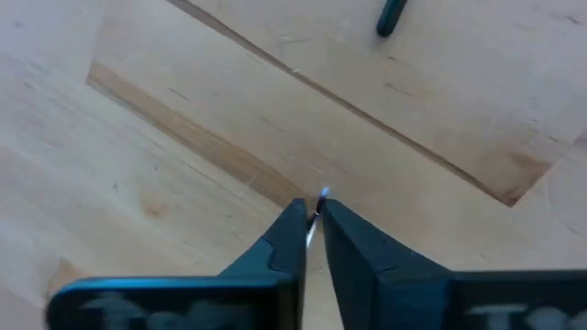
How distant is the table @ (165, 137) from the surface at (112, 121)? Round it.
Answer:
Around 1 in
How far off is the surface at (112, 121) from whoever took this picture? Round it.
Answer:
Around 5 in
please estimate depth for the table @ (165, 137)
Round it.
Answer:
Around 5 in
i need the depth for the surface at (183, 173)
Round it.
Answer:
Around 5 in
